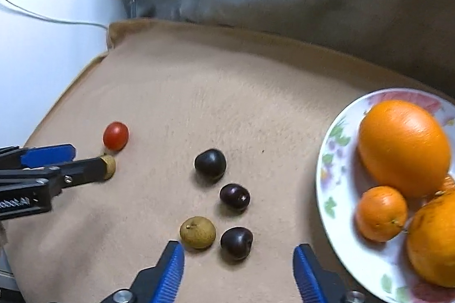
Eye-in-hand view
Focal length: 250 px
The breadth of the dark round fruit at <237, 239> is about 2.3 cm.
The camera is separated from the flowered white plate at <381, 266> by 14.4 cm.
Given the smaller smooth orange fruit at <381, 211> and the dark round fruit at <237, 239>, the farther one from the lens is the dark round fruit.
